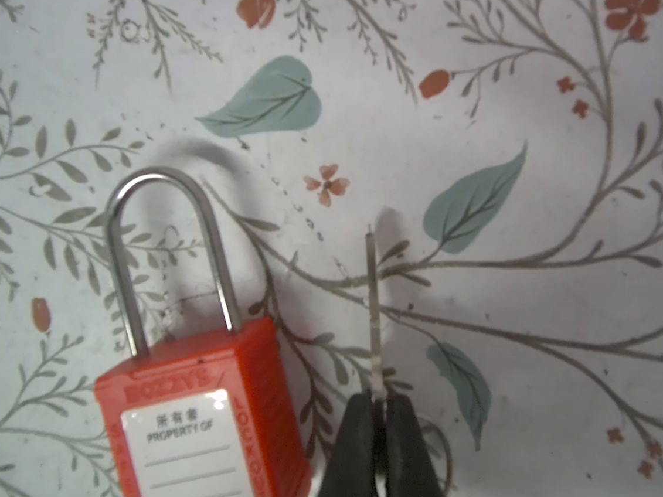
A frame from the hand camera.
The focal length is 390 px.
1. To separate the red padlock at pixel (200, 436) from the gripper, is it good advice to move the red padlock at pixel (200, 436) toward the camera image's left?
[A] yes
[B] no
[A]
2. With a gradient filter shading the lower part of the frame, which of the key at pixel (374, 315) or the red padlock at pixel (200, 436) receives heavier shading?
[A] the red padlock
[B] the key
[A]
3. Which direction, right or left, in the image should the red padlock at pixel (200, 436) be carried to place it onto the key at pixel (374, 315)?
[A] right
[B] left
[A]
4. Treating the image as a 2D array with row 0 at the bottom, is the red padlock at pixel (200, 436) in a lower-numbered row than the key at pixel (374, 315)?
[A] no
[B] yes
[B]
